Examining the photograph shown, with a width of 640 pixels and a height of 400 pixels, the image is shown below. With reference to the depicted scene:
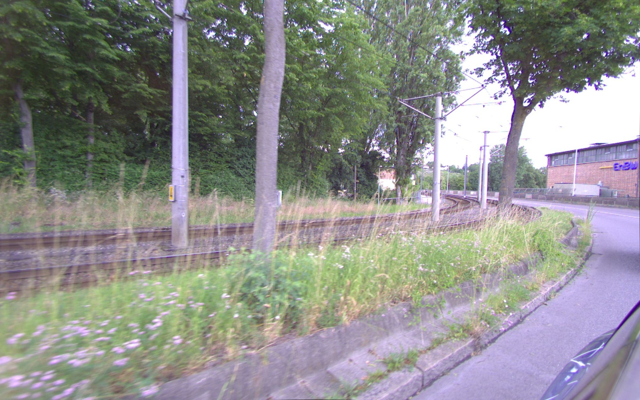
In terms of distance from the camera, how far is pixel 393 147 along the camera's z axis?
33127 mm

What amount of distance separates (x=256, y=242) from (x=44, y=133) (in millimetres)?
11131

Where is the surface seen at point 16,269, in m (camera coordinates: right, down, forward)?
(-5.05, 1.20, 5.59)

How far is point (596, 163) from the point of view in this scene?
5409 centimetres

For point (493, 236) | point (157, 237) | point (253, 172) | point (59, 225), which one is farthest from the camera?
point (253, 172)

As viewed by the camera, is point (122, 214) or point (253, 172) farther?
point (253, 172)

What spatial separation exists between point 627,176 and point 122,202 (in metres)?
63.3

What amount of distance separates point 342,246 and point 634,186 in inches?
2270

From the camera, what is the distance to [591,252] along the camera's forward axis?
8831 mm

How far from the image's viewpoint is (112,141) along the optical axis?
1488 cm

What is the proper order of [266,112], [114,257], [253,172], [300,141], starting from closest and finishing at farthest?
[266,112] < [114,257] < [253,172] < [300,141]

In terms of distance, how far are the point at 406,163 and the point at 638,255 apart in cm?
2521

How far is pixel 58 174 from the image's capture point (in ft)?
44.5

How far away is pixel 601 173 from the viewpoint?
5313 centimetres

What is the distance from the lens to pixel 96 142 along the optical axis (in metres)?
14.4

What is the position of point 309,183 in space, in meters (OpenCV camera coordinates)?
(-0.44, -0.86, 23.99)

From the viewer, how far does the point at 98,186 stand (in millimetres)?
14429

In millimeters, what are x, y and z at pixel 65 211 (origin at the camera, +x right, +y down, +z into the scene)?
(-9035, 525, 11958)

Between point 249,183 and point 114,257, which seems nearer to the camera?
point 114,257

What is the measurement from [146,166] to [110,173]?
5.67 feet

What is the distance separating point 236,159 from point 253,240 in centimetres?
1426

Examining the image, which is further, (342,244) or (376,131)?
(376,131)

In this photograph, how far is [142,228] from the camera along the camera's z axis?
1143cm
